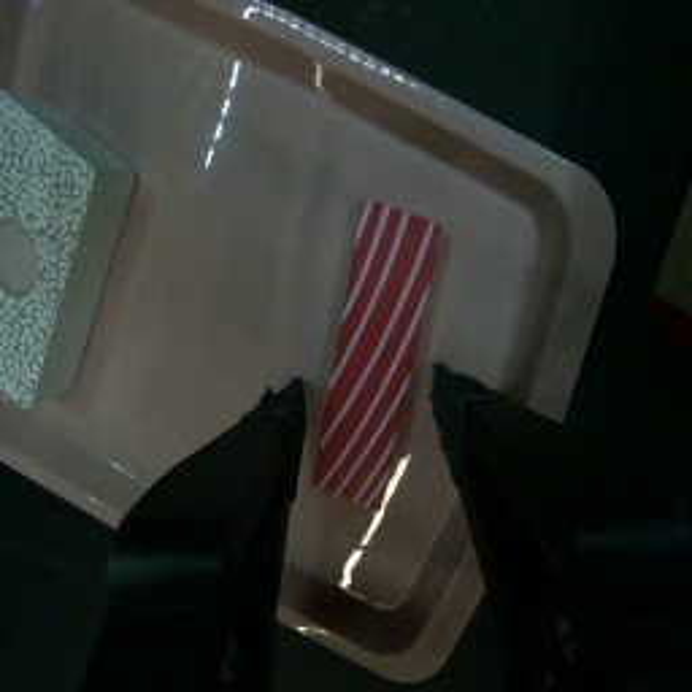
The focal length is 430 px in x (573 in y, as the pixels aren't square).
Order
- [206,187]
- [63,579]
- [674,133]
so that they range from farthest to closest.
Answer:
[63,579] > [206,187] > [674,133]

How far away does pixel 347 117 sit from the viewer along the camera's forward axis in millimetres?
148

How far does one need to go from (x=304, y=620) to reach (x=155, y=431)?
0.087 m

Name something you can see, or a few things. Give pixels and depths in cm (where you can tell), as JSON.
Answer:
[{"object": "shallow pale pink plastic tray", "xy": [539, 247], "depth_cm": 14.2}, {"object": "salmon", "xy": [382, 350], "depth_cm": 14.8}, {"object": "white speckled square block", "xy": [41, 231]}]

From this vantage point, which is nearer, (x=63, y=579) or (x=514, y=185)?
(x=514, y=185)

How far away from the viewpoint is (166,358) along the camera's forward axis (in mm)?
177

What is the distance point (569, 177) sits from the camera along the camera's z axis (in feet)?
0.421

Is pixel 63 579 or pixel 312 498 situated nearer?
pixel 312 498

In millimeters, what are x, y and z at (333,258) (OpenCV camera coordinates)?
(-5, -24, 158)

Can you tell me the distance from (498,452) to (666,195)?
97 mm

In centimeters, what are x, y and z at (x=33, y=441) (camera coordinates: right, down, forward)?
(-14.2, 3.3, 19.0)

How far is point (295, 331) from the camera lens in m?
0.165

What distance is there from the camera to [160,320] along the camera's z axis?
0.175 metres

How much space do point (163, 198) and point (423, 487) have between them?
0.437ft

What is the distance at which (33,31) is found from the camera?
0.164 metres

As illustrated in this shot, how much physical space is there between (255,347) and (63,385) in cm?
8.4

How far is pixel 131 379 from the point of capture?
0.182m

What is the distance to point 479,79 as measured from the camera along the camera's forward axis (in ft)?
0.468
